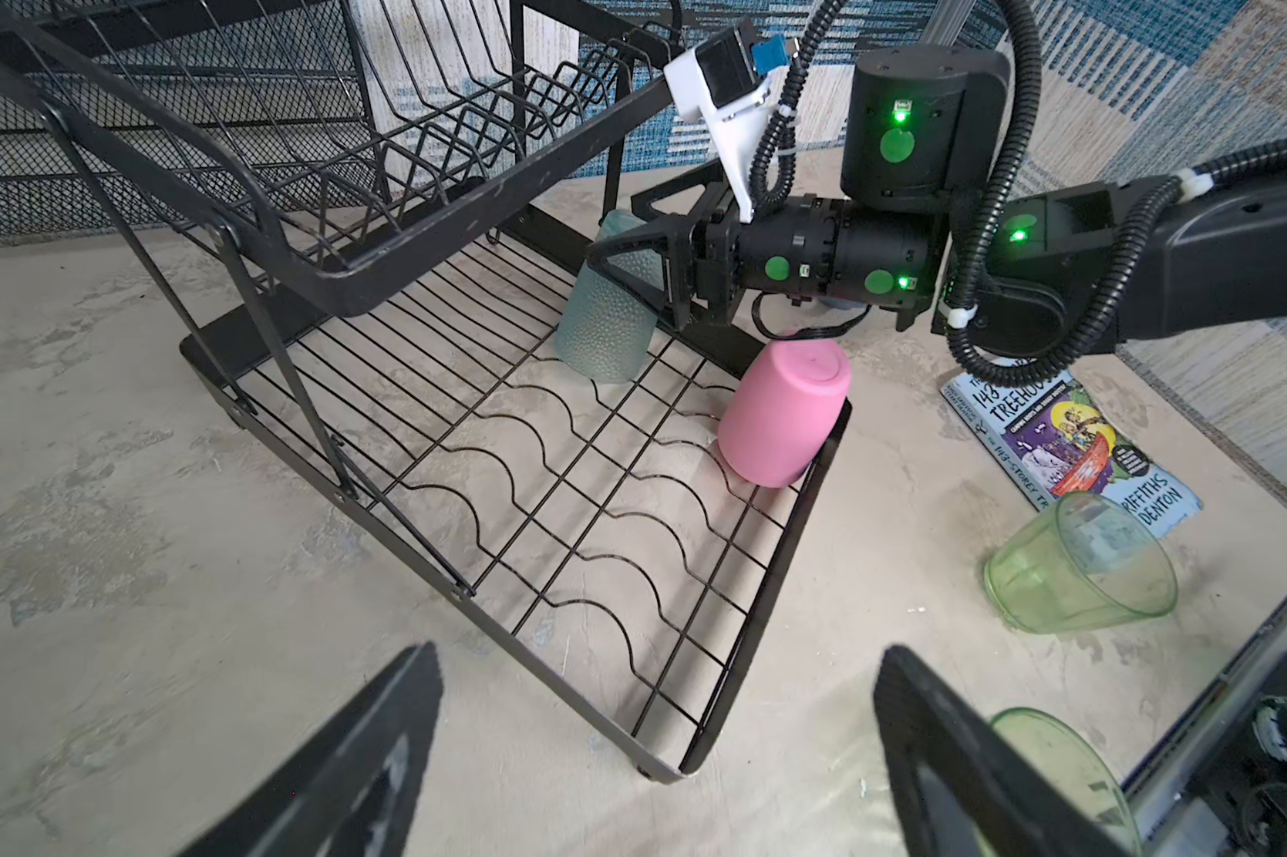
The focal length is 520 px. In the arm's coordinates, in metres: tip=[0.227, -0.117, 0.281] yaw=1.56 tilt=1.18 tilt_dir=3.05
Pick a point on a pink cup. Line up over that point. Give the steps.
Pink cup: at (779, 418)
Spot straight below the gripper: (577, 793)
Error right in the image: about 0.114 m
Error up in the image: about 0.188 m
Image right, in the arm's axes = (cos(yaw), sin(yaw)) = (cos(1.56), sin(1.56)) = (0.011, 1.000)
Image up, in the arm's axes = (-sin(yaw), cos(yaw)) = (-1.000, 0.011)
Move = error right * image right + error up * image up = 0.114 * (0.011, 1.000) + 0.188 * (-1.000, 0.011) = (-0.187, 0.116) m
New position = tip + move = (0.227, -0.117) + (-0.187, 0.116) = (0.040, -0.001) m
Length of the move = sqrt((-0.187)^2 + 0.116^2) = 0.220 m
Lined up already (within 0.02 m)? 0.220 >= 0.02, so no
